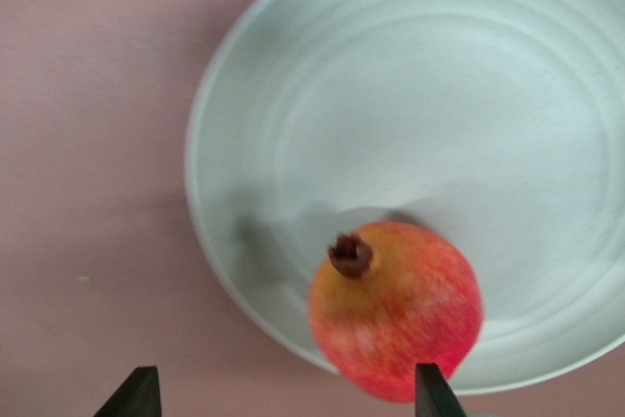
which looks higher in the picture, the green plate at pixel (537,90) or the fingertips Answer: the green plate at pixel (537,90)
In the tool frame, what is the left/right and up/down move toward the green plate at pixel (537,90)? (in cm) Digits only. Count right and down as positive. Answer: 10.3, -10.9
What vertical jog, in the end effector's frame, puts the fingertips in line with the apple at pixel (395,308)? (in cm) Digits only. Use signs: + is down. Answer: -1.9
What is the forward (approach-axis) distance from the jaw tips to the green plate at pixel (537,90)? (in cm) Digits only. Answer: 2.8
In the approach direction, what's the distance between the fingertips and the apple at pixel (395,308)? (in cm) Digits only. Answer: 1.6
